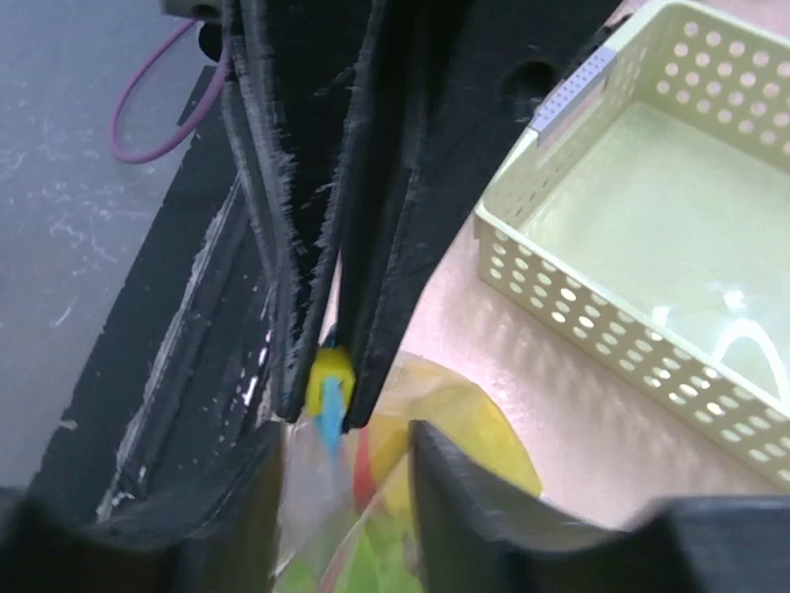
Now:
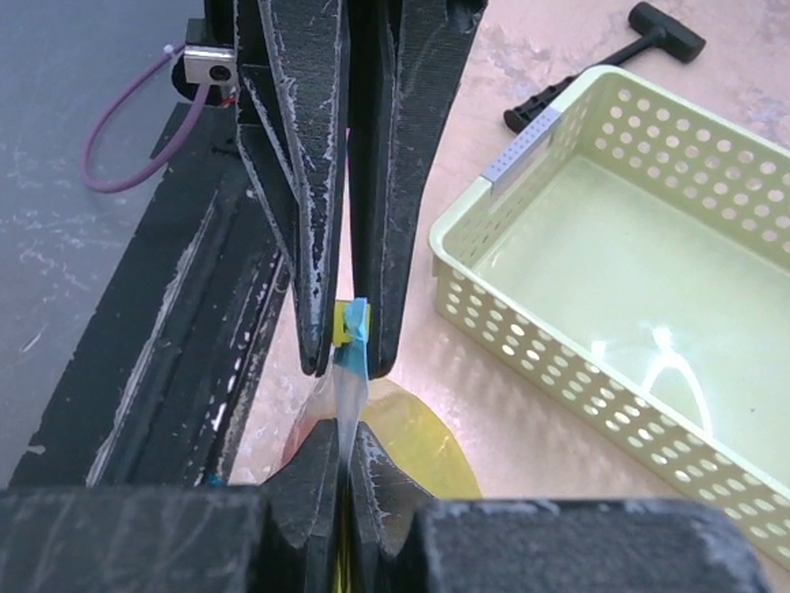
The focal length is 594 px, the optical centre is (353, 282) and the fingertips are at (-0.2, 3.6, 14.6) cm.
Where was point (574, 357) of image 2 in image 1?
[632, 324]
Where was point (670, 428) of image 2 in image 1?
[746, 402]
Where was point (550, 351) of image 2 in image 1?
[606, 317]
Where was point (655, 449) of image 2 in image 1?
[727, 425]
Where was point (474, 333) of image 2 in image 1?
[521, 299]
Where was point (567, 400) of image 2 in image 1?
[624, 370]
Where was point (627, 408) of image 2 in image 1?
[694, 379]
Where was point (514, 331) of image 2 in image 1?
[564, 296]
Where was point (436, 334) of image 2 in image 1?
[479, 301]
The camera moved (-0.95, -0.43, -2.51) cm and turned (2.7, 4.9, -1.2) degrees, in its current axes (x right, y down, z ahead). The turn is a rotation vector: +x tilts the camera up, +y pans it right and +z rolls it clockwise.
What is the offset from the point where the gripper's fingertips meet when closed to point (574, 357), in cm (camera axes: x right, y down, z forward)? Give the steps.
In image 1: (632, 324)
Lens distortion: small
Corrected for the turn = (632, 324) rotated by (-2.7, -4.9, 1.2) degrees = (572, 355)
Parallax in x = 572 - 574 = -2 px, too small to triangulate
Depth by eye ≈ 31.8 cm
Right of the camera = (x - centre x) * depth / focal length = (574 - 353) * 31.8 / 594 = 11.8 cm
Down from the camera = (y - centre y) * depth / focal length = (357 - 282) * 31.8 / 594 = 4.0 cm
From the fingertips = (right, down, depth) - fingertips = (11.8, 4.0, 31.8) - (-0.2, 3.6, 14.6) = (12.0, 0.4, 17.2) cm
Between the fingers? no
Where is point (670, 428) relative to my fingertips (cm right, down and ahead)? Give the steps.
In image 1: (746, 402)
Lens distortion: small
Corrected for the turn = (746, 402) rotated by (-2.7, -4.9, 1.2) degrees = (678, 432)
Parallax in x = 678 - 670 = 8 px, too small to triangulate
Depth by eye ≈ 30.0 cm
Right of the camera ≈ 16.2 cm
Down from the camera ≈ 7.5 cm
From the fingertips = (right, down, depth) - fingertips = (16.2, 7.5, 30.0) - (-0.2, 3.6, 14.6) = (16.4, 3.9, 15.4) cm
Between the fingers? no
